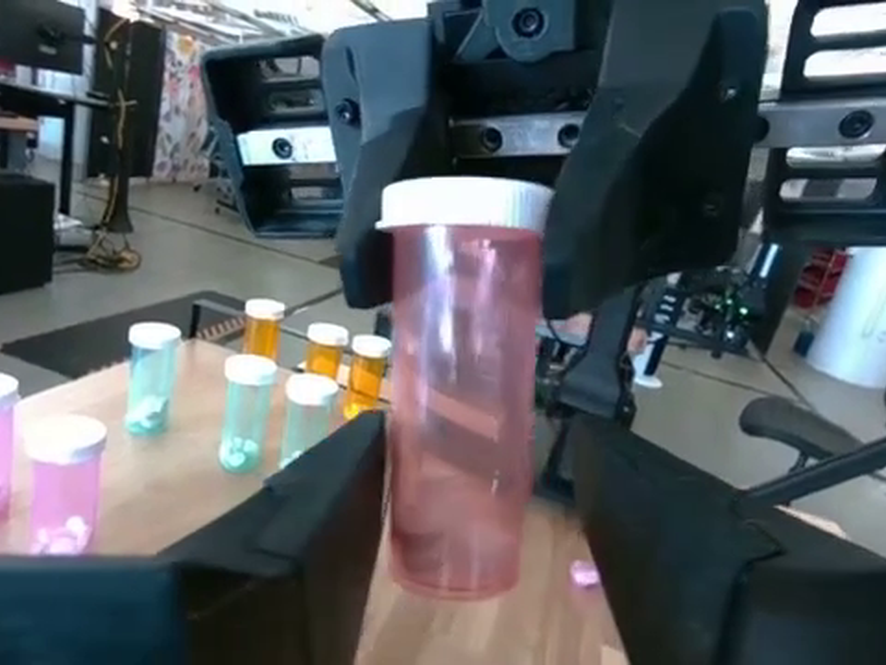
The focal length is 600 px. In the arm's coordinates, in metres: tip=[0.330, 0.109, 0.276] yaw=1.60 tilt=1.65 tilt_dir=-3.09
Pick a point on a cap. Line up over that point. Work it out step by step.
Cap: pixel (466, 204)
Where the gripper would land: (491, 441)
Offset right in the image ≈ -0.014 m
Offset up in the image ≈ -0.004 m
Image right, in the arm's axes = (cos(yaw), sin(yaw)) = (cos(1.60), sin(1.60)) = (-0.029, 1.000)
Image up, in the arm's axes = (-sin(yaw), cos(yaw)) = (-1.000, -0.029)
Move = offset right × image right + offset up × image up = -0.014 × (-0.029, 1.000) + (-0.004) × (-1.000, -0.029) = (0.004, -0.014) m
New position = tip + move = (0.330, 0.109) + (0.004, -0.014) = (0.334, 0.095) m
Distance to move = √(0.004² + (-0.014)²) = 0.015 m
Lined up to begin with (within 0.02 m)? 0.015 < 0.02, so yes
